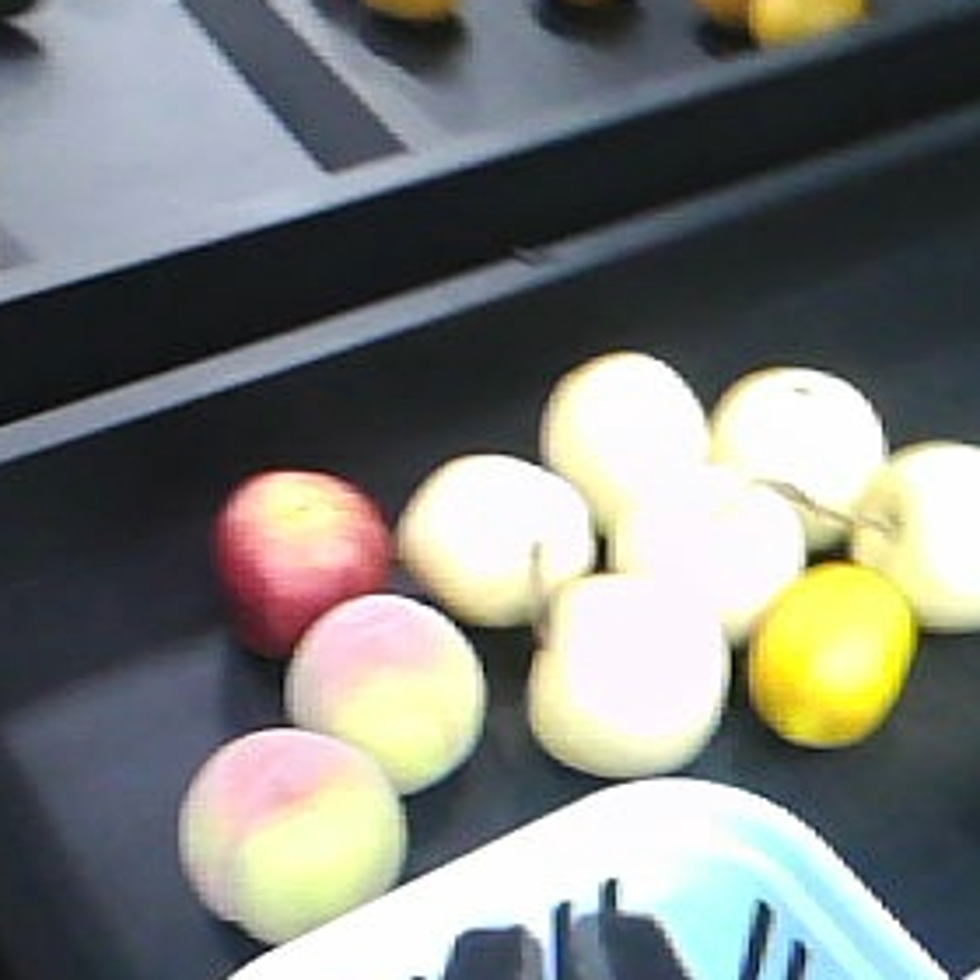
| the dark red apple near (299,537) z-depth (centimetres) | 71 |
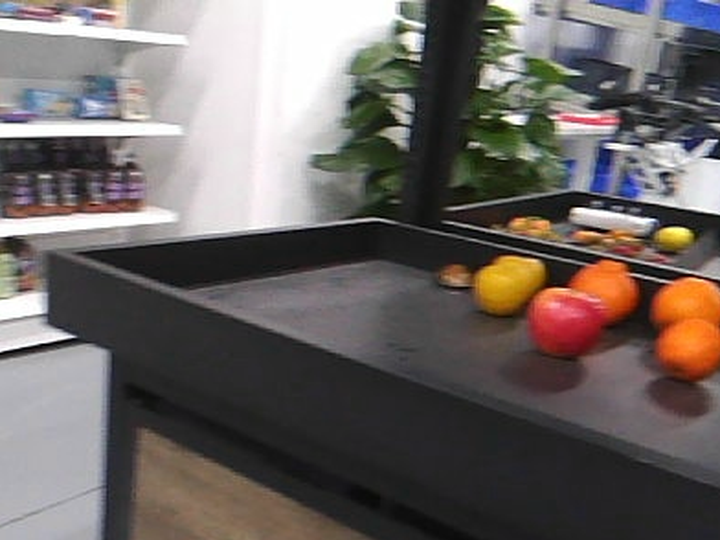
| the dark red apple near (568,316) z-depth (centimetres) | 115 |
